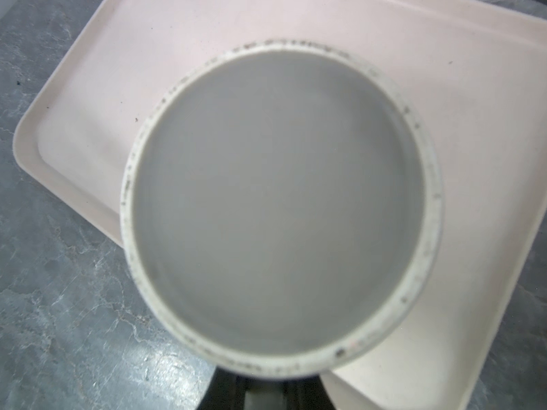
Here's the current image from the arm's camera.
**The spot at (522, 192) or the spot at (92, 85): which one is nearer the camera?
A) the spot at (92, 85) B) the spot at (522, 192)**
B

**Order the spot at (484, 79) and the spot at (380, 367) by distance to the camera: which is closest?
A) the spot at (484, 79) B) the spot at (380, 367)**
B

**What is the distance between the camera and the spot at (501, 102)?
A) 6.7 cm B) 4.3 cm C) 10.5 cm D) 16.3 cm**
D

